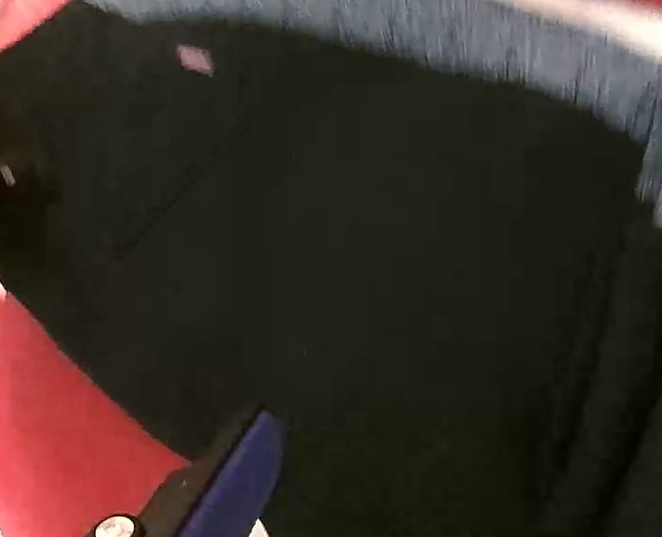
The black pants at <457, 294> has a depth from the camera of 182mm.
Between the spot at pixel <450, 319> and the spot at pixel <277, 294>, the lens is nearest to the spot at pixel <450, 319>.
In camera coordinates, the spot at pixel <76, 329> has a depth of 249mm.
